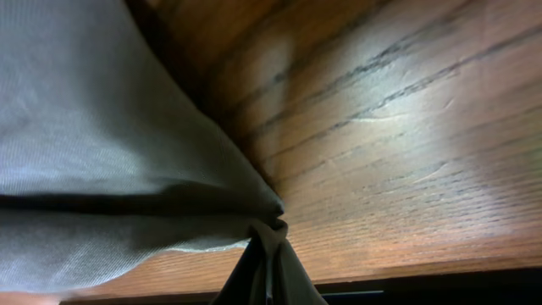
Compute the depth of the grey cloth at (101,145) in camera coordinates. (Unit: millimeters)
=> Maybe 68 mm.
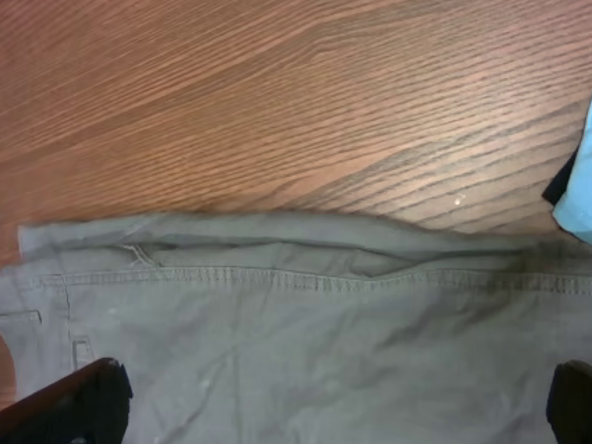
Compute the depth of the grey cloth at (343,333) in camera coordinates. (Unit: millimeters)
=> Maybe 321 mm.
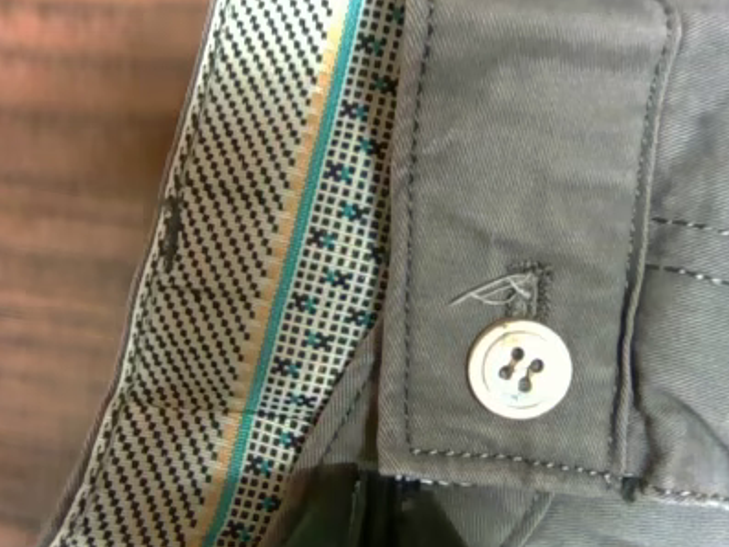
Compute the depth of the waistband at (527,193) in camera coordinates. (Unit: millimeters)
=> Maybe 92 mm.
